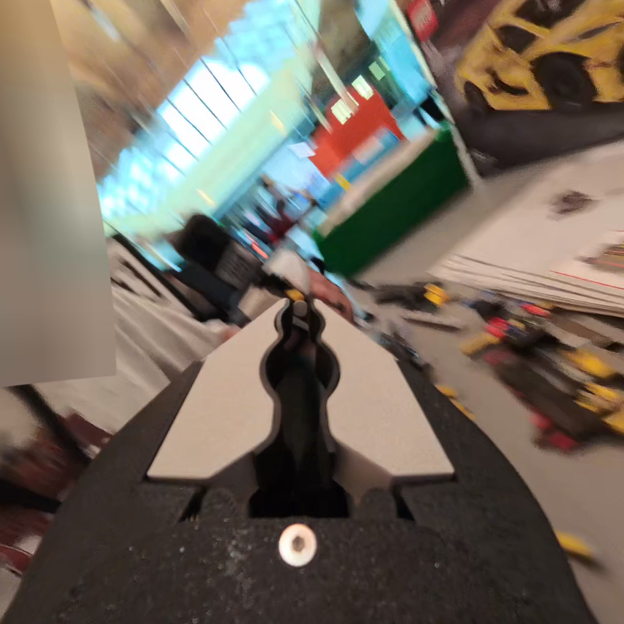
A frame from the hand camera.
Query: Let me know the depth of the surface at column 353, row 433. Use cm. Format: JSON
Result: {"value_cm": 7.1}
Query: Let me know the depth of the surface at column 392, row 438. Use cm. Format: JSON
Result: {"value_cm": 7.0}
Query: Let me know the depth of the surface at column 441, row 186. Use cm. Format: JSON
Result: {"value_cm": 54.2}
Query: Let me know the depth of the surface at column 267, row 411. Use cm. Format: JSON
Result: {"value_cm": 7.6}
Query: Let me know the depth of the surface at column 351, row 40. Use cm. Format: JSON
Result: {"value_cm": 468.3}
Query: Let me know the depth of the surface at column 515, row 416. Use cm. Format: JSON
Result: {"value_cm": 19.0}
